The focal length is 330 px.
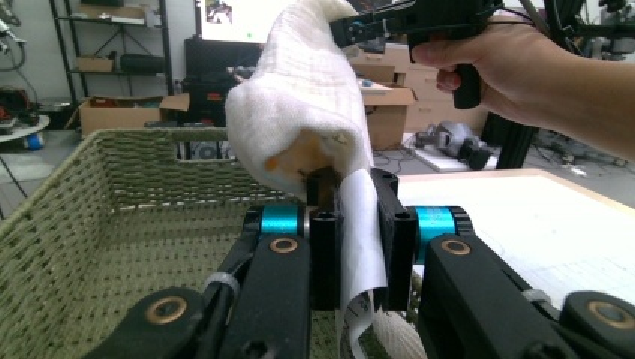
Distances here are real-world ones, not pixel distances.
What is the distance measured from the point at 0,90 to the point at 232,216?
120.73 inches

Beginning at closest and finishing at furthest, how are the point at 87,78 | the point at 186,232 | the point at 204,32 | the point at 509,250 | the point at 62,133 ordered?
the point at 186,232 < the point at 509,250 < the point at 204,32 < the point at 62,133 < the point at 87,78

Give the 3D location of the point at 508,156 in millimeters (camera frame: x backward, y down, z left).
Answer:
(-1532, -111, -903)

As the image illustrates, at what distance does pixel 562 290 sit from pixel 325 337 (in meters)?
0.30

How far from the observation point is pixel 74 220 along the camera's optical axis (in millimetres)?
313

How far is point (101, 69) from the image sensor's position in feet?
8.51

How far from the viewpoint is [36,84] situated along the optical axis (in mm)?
2676

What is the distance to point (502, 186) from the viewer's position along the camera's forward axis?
2.166 ft

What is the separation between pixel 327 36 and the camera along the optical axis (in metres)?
0.28

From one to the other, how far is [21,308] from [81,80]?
3.33 m

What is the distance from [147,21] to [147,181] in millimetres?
2739

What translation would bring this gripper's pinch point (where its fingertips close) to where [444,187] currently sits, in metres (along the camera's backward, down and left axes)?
(-0.511, 0.008, -0.233)

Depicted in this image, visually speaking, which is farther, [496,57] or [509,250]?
[509,250]

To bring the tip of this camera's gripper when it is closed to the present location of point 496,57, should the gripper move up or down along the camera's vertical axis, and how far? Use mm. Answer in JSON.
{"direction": "up", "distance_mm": 101}

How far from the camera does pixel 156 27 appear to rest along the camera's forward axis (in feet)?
8.71

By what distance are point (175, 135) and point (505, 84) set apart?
14.95 inches

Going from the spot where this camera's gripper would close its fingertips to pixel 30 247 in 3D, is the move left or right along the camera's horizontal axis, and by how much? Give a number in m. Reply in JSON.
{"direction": "left", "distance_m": 0.222}

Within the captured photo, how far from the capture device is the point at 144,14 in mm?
2586

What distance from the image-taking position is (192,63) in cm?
289.9

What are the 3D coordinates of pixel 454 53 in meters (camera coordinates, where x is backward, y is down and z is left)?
(-0.267, -0.105, -0.113)

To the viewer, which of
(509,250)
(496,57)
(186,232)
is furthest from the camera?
(509,250)

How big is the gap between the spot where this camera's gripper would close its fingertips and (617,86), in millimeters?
216

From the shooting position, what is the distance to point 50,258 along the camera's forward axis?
0.26 metres

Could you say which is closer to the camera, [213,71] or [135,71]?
[135,71]

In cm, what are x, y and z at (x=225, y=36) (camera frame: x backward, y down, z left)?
(-170.8, -75.5, 48.7)

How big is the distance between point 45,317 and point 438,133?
2.81m

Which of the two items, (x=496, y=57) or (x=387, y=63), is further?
(x=387, y=63)
